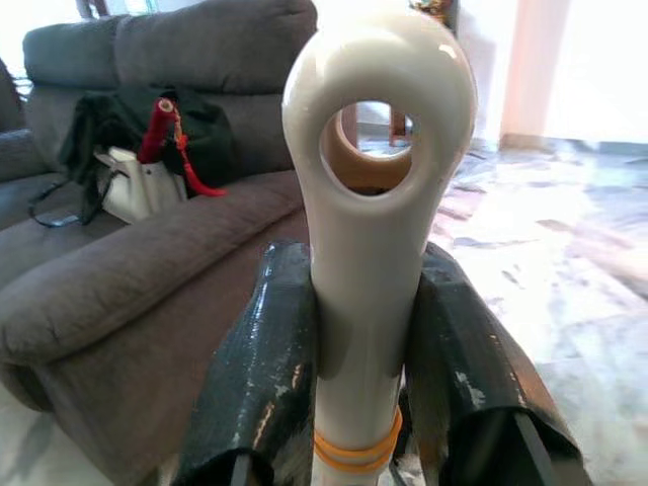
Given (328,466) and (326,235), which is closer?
(326,235)

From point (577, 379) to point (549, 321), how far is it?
0.22m

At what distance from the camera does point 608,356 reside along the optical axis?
1080 millimetres

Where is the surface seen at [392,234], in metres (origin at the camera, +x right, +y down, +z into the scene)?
(0.010, -0.001, 0.065)

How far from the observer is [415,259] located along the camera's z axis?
0.233 ft

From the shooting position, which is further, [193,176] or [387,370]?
[193,176]

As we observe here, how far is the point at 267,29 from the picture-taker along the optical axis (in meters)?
0.88

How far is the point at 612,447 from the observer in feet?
2.85

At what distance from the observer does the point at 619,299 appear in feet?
4.18

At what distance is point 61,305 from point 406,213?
2.168 feet

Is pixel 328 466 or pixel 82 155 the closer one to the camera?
pixel 328 466

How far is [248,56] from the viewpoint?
2.974 feet

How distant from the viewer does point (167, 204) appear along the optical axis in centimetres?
93.9

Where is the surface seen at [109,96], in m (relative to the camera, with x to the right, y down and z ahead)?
(-0.482, -0.325, 0.913)

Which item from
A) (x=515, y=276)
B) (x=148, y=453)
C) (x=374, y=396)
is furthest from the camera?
(x=515, y=276)

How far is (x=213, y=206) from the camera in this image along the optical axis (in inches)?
32.97

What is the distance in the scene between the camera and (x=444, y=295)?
7.4 centimetres

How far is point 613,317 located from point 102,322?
1323mm

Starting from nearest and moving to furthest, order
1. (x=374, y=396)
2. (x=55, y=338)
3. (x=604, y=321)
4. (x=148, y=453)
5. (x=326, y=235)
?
1. (x=326, y=235)
2. (x=374, y=396)
3. (x=55, y=338)
4. (x=148, y=453)
5. (x=604, y=321)

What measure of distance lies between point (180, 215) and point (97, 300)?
0.25m

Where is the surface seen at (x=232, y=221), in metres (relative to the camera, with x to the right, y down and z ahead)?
(-0.189, -0.043, 0.826)

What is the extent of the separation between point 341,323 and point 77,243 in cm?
99.9

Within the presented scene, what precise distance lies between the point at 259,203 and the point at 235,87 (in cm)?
29.0
